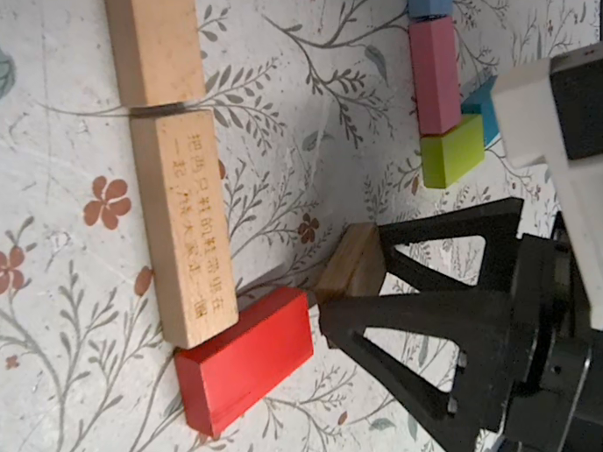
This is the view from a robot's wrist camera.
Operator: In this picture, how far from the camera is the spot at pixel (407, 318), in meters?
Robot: I'd say 0.223 m.
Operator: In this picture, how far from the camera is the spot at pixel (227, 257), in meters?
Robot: I'd say 0.215 m.
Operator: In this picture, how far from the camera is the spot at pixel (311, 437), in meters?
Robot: I'd say 0.288 m.
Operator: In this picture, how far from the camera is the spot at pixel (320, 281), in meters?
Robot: I'd say 0.253 m.
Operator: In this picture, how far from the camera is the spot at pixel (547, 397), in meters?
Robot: I'd say 0.198 m.
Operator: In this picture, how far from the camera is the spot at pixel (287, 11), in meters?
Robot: I'd say 0.248 m.
